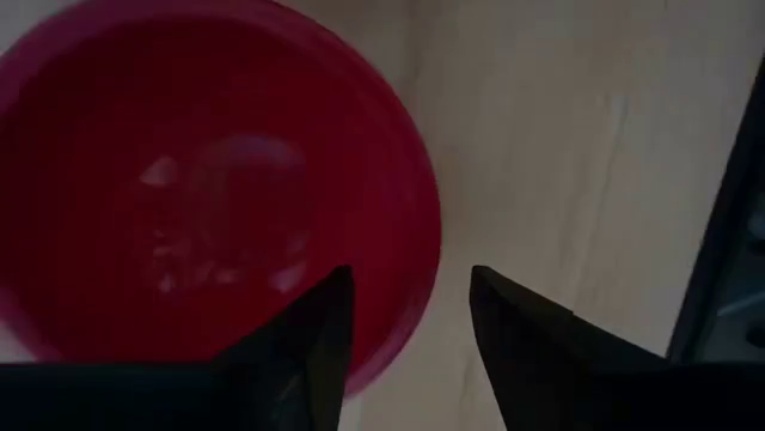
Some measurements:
What is the current distance between the fingertips and the small pink bowl seen at (203, 180)? Roughly is fine.
9cm
